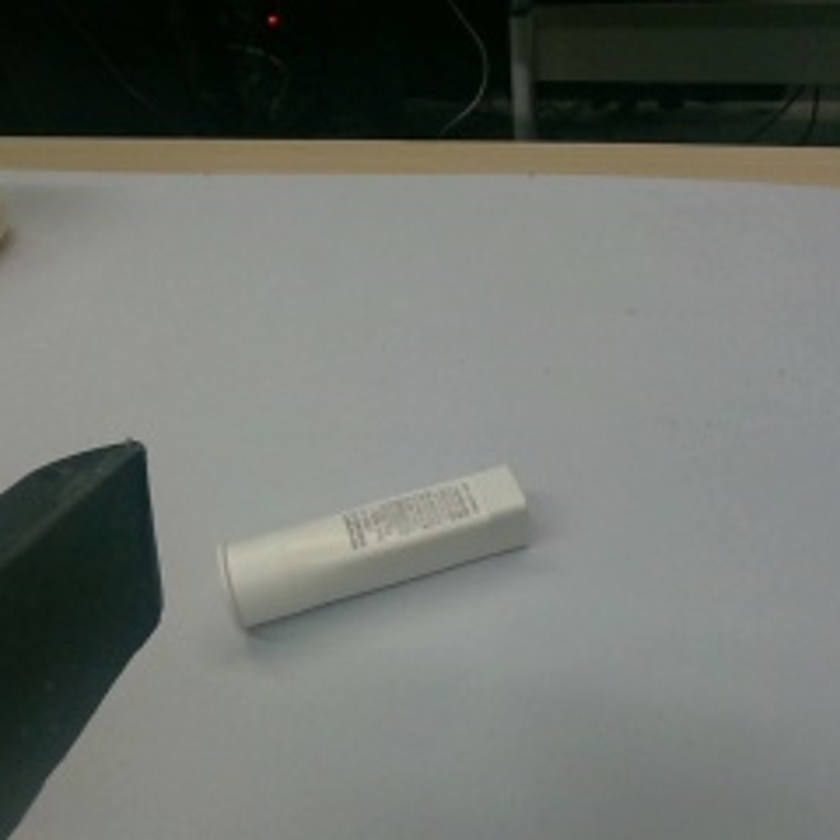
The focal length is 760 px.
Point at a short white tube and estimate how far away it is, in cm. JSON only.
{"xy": [379, 540], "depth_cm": 21.1}
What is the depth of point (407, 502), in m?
0.219
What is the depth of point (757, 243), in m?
0.340
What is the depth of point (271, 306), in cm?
34.5
